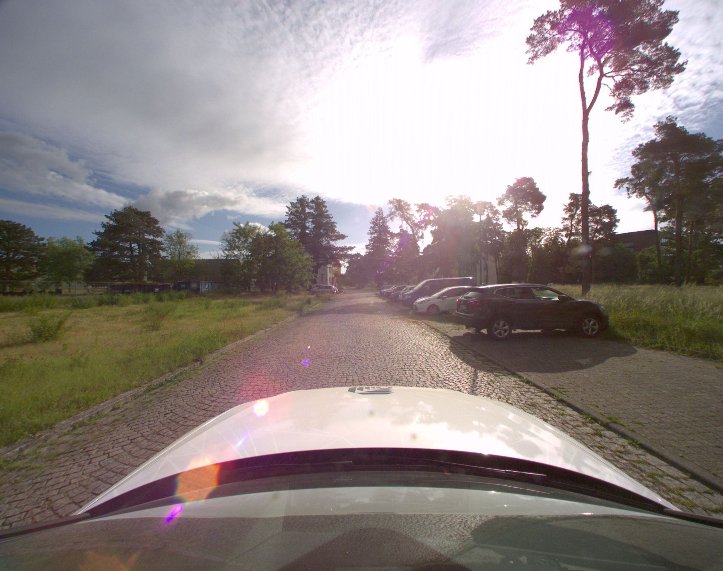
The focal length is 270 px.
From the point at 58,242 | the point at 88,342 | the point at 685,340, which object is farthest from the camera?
the point at 58,242

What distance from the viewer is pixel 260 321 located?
10.4m

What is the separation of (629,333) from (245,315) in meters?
13.9

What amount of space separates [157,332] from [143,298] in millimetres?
15395

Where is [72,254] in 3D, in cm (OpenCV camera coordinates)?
(-6314, -617, 5806)

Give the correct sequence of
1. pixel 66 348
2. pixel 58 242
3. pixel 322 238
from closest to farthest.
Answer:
pixel 66 348 < pixel 322 238 < pixel 58 242

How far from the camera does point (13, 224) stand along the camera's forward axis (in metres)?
62.6

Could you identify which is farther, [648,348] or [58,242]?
[58,242]

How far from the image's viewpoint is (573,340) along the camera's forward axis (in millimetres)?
7347

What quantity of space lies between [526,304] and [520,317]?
43cm

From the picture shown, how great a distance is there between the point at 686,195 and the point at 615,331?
38376mm

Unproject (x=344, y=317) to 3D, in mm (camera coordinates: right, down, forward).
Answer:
(-1043, 1574, 13019)

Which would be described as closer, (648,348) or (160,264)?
(648,348)

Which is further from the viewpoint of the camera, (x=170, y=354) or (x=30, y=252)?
(x=30, y=252)

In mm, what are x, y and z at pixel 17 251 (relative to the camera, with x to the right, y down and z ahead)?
(-76945, -7037, 59576)

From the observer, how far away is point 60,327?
7781 mm

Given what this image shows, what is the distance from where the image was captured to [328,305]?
2068cm

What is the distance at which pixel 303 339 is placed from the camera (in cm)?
771

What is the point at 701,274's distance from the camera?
228ft

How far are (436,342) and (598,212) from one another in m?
67.6

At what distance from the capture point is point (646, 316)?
7.67 meters

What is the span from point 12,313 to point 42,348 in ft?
42.5

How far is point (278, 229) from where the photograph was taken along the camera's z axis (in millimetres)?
36560
